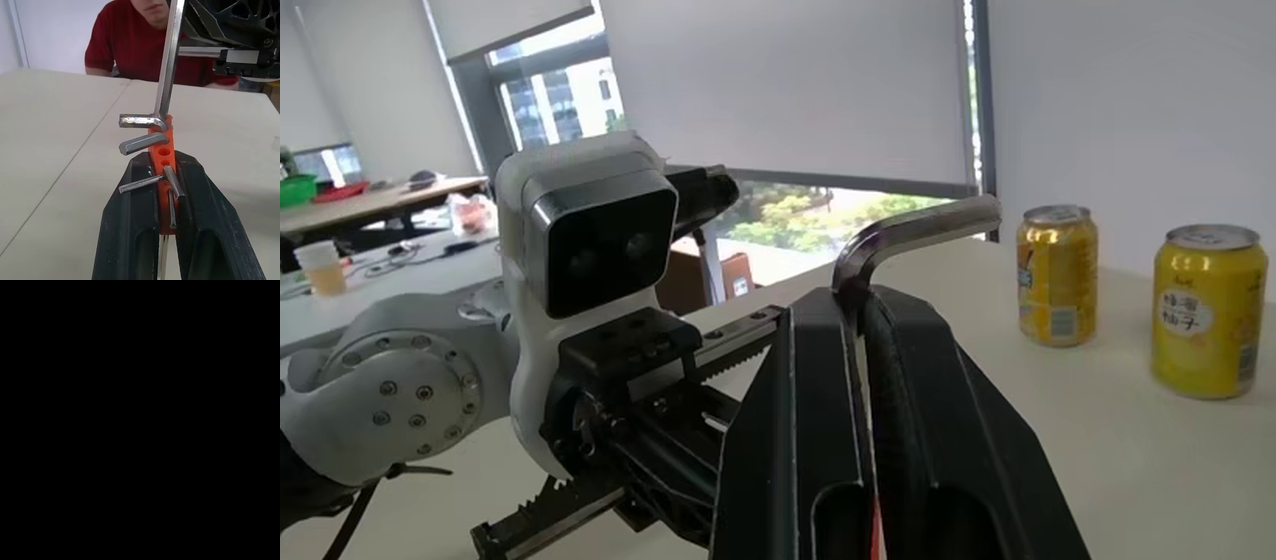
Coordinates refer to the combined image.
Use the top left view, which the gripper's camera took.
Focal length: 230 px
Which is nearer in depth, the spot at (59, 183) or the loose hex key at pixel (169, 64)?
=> The loose hex key at pixel (169, 64).
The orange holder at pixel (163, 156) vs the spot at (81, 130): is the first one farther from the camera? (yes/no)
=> No.
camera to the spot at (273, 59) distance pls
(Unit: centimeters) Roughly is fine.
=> Approx. 13 centimeters.
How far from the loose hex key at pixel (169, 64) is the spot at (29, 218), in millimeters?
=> Approx. 259 millimeters.
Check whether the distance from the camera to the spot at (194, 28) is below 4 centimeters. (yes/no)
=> No.
